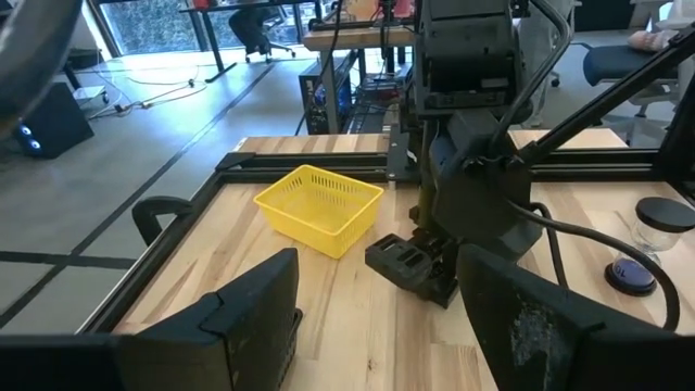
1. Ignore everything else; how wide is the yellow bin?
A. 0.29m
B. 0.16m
B. 0.16m
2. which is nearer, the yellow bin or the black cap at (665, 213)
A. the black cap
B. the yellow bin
A. the black cap
